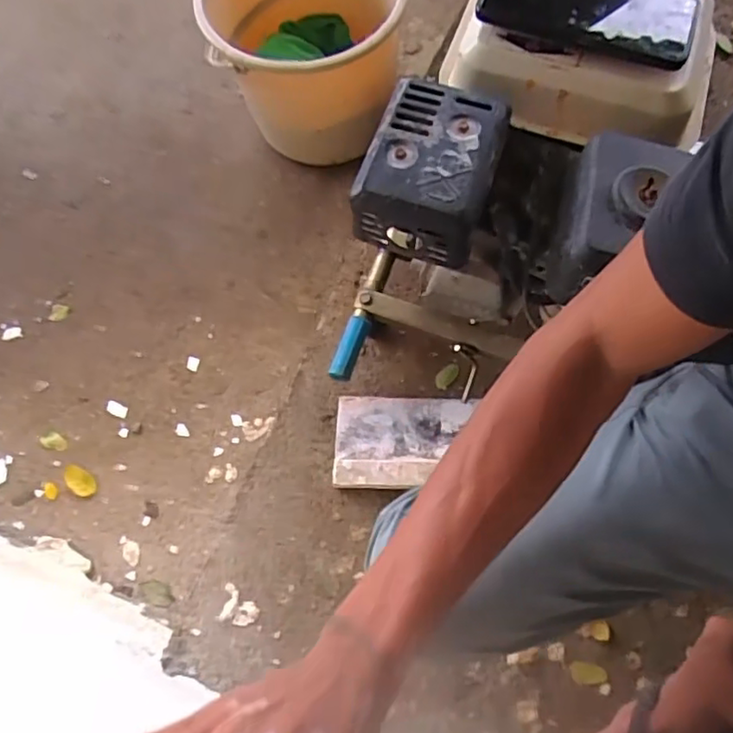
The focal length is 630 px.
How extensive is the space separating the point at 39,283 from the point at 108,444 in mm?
314

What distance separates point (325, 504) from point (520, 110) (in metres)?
0.499

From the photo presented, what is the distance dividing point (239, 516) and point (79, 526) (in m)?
0.333

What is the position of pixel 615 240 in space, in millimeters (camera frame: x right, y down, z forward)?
(182, -92, 441)

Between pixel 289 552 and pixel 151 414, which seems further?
pixel 151 414

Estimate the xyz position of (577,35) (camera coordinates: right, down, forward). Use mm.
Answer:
(176, -275, 490)

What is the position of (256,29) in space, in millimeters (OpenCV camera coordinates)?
(-219, -673, 1204)

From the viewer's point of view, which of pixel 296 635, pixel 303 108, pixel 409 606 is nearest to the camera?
pixel 409 606

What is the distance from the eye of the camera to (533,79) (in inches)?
19.86

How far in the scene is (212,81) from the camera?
1.148m

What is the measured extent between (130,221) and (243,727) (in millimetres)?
975

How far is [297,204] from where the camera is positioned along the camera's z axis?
1095 millimetres

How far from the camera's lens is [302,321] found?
1029 millimetres

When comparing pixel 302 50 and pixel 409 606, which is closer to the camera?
pixel 409 606

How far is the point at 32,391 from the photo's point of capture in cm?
102.9

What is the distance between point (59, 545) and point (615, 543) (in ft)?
2.641

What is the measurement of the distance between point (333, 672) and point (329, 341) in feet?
1.725

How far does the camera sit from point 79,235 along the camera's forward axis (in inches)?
43.44

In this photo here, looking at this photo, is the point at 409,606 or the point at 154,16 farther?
the point at 154,16

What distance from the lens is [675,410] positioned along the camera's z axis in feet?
1.604

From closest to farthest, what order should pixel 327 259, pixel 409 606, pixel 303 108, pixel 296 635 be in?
pixel 409 606, pixel 296 635, pixel 303 108, pixel 327 259

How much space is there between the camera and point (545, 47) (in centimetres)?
49.6

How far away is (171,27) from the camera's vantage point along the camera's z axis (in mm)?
1148
